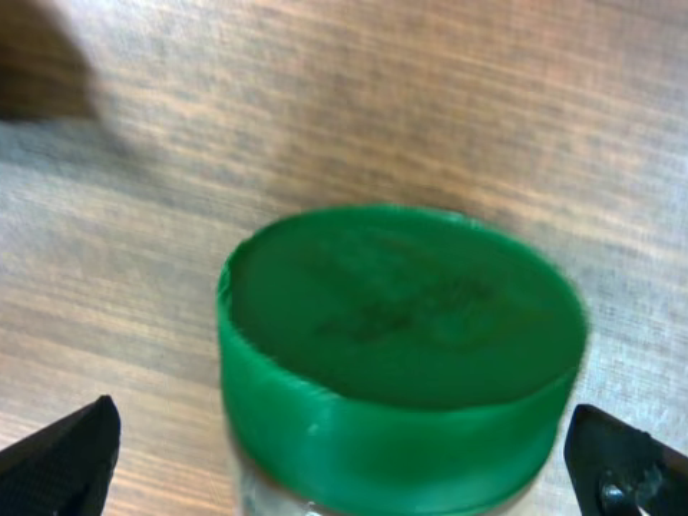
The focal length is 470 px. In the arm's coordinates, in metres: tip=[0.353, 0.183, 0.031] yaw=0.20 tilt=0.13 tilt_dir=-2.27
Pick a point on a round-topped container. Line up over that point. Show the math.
Round-topped container: pixel (361, 436)
Going straight down, the gripper lands at: (341, 427)
Gap right in the picture ≈ 0.004 m
Gap up in the picture ≈ 0.005 m
Picture right, in the arm's axes = (cos(yaw), sin(yaw)) = (cos(0.20), sin(0.20)) = (0.980, 0.199)
Picture up, in the arm's axes = (-sin(yaw), cos(yaw)) = (-0.199, 0.980)
Move = gap right × picture right + gap up × picture up = 0.004 × (0.980, 0.199) + 0.005 × (-0.199, 0.980) = (0.003, 0.006) m
Target = tip + move = (0.353, 0.183) + (0.003, 0.006) = (0.356, 0.189) m
Distance to move = √(0.003² + 0.006²) = 0.007 m
Lined up before the move (within 0.02 m)? 0.007 < 0.02, so yes
